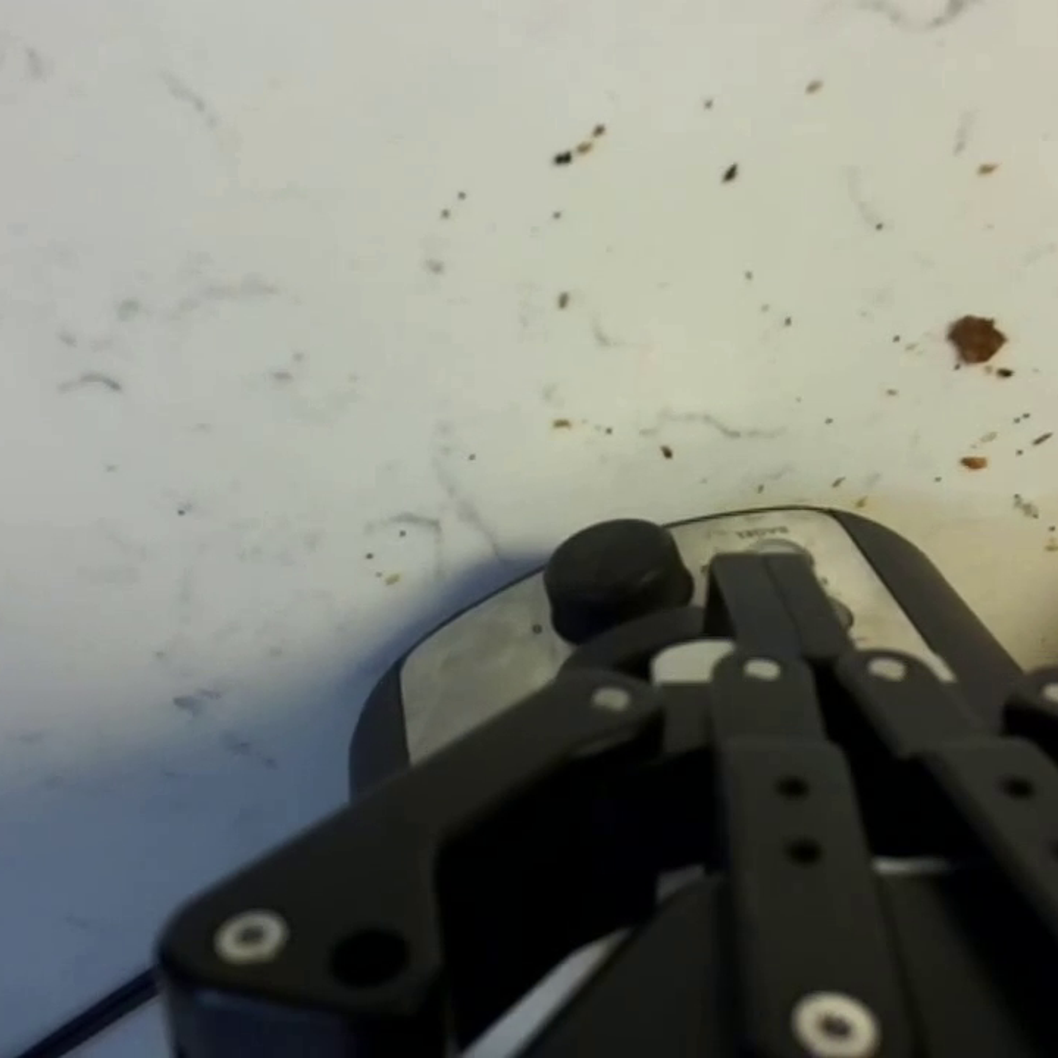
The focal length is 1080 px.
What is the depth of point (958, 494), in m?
0.266
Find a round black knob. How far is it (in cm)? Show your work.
Pixel: (617, 570)
Edges: (549, 599), (678, 550)
Apparent size = sqrt((678 - 549)**2 + (599 - 550)**2) = 138 px
Actual size ~ 2.7 cm
Depth = focal length * actual size / apparent size = 1080 * 2.7 / 138 = 21.1 cm
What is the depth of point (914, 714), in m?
0.116
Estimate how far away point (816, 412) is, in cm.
24.7
